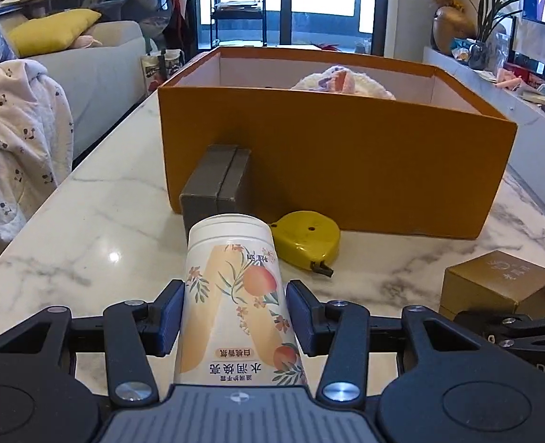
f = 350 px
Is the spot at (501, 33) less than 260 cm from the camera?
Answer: yes
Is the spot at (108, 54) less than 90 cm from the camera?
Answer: no
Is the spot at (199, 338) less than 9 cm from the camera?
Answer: no
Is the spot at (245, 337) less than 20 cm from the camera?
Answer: yes
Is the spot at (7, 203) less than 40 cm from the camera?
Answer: no
